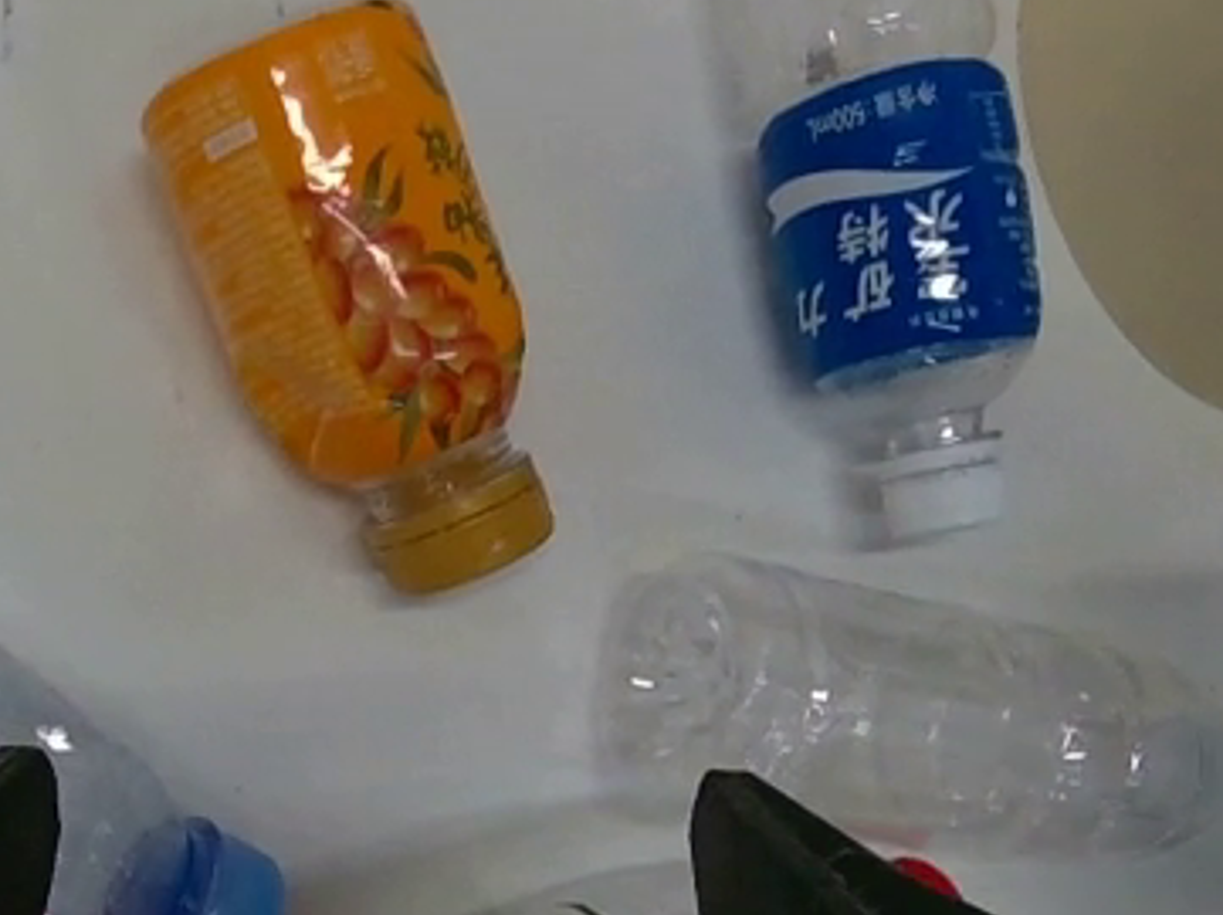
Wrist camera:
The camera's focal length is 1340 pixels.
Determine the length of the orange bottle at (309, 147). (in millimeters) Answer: approx. 114 mm
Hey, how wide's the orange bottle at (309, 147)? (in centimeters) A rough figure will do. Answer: approx. 6 cm
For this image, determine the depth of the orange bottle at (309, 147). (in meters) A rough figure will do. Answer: approx. 0.25 m
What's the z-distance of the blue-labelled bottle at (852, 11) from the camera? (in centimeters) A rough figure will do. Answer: approx. 39 cm
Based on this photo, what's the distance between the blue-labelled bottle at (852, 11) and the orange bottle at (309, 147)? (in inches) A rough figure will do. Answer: approx. 9 in
